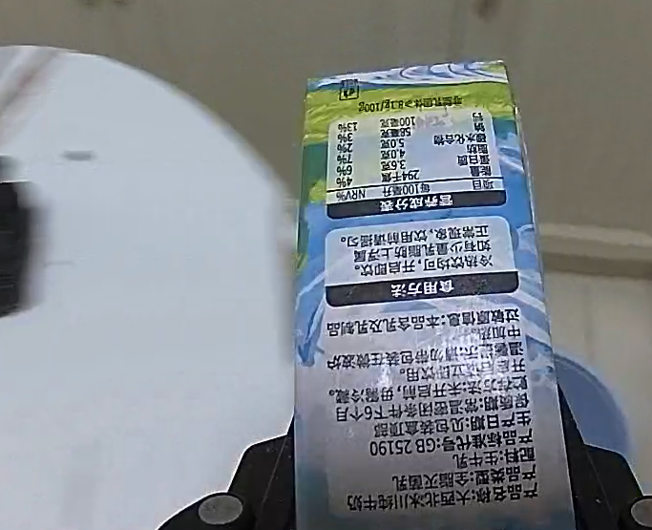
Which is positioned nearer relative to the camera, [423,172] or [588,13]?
[423,172]

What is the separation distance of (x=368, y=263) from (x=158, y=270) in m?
0.152

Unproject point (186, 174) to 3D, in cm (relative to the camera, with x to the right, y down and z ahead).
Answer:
(-6.1, -3.8, 25.3)

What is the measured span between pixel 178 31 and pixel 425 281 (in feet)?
2.409

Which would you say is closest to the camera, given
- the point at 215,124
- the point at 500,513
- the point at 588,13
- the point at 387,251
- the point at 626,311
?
the point at 500,513

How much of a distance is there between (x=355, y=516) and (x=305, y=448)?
0.012 metres

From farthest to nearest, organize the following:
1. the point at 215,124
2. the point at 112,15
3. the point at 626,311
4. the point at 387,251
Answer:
the point at 626,311 → the point at 112,15 → the point at 215,124 → the point at 387,251

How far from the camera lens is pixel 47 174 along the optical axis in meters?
0.265

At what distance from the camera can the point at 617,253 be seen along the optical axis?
2.965ft

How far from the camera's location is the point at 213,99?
0.819 m

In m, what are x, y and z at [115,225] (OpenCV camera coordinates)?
(-0.089, -0.016, 0.242)

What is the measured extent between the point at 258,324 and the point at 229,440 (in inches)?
1.68

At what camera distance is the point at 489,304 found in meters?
0.087

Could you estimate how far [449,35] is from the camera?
0.649m

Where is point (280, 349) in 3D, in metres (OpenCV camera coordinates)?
(-0.016, 0.029, 0.203)

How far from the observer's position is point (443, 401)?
0.269 ft

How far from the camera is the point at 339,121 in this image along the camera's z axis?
0.350ft

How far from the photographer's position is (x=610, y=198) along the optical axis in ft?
2.673

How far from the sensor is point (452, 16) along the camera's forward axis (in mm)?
625

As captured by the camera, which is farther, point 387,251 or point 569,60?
point 569,60

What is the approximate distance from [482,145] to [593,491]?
60mm

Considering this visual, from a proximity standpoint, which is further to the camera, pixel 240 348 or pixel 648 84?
pixel 648 84
